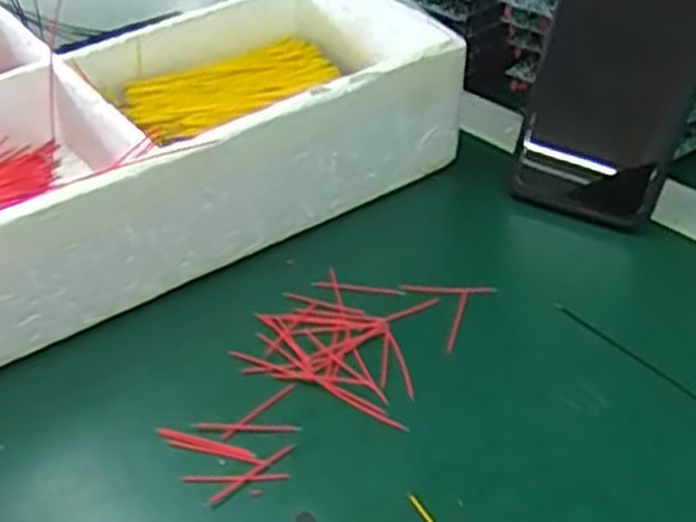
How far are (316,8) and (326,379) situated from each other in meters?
0.274

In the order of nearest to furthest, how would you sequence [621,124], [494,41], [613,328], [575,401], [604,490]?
1. [604,490]
2. [575,401]
3. [613,328]
4. [621,124]
5. [494,41]

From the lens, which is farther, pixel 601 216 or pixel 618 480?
pixel 601 216

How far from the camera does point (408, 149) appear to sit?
1.586 feet

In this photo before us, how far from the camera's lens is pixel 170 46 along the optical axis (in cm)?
53.3

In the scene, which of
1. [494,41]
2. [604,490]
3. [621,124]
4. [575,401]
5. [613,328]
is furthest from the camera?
[494,41]

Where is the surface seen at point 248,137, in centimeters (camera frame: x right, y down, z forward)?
(-5.0, -6.0, 41.5)

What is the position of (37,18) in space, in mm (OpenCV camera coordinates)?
(-231, -178, 616)

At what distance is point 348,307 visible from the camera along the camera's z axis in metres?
0.419

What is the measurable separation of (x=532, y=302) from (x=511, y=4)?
20.6 centimetres

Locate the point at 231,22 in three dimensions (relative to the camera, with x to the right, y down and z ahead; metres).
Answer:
(-0.078, -0.155, 0.559)

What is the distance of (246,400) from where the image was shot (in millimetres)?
378

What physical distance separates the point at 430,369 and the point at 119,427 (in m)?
0.144

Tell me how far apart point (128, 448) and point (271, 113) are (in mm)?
180

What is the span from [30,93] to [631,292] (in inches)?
14.06

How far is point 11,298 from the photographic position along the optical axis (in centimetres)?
37.8

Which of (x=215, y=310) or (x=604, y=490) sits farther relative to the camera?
(x=215, y=310)

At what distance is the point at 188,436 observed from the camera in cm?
35.4

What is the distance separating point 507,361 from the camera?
38.4cm

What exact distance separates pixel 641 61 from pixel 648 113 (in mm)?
26

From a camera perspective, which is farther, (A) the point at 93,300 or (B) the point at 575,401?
(A) the point at 93,300

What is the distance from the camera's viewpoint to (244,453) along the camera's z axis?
0.349m

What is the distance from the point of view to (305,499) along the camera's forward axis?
32.9 centimetres
